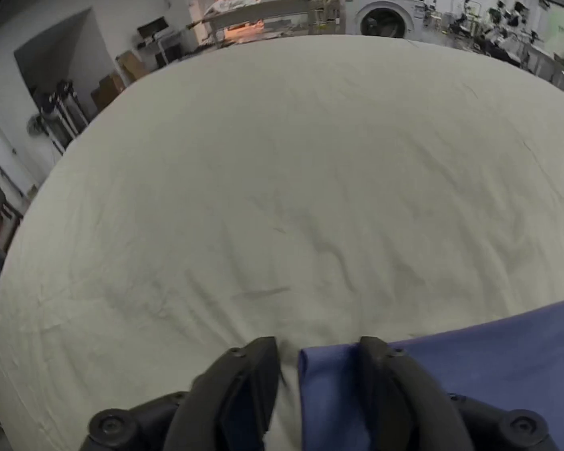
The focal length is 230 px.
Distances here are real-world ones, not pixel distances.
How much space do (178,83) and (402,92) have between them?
49.8cm

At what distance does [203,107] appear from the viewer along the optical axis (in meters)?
0.314

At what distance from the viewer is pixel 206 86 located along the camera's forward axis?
0.381 meters

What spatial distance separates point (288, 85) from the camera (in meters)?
0.306

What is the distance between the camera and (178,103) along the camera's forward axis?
0.359 m

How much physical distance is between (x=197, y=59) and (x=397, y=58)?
59.7 cm

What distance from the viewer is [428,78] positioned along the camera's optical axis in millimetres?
283

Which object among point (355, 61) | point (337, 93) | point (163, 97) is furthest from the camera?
point (163, 97)

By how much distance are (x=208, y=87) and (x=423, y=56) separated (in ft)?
1.569

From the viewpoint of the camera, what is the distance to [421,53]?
0.385m

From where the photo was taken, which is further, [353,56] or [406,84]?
[353,56]

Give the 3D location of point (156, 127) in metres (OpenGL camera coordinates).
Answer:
(-0.209, 0.159, -0.318)

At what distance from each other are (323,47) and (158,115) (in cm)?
39.5

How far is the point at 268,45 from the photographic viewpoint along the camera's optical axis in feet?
1.678

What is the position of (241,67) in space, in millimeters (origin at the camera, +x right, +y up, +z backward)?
(-98, 335, -411)

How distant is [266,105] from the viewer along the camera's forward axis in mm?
280

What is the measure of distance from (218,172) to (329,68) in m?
0.280

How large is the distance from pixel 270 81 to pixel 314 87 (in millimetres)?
84

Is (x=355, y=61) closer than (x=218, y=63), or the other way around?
(x=355, y=61)

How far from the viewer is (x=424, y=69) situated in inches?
12.16

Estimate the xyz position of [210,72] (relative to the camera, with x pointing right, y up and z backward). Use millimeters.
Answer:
(-177, 351, -440)

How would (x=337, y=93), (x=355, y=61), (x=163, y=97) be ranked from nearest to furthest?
1. (x=337, y=93)
2. (x=355, y=61)
3. (x=163, y=97)

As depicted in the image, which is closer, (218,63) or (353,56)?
(353,56)
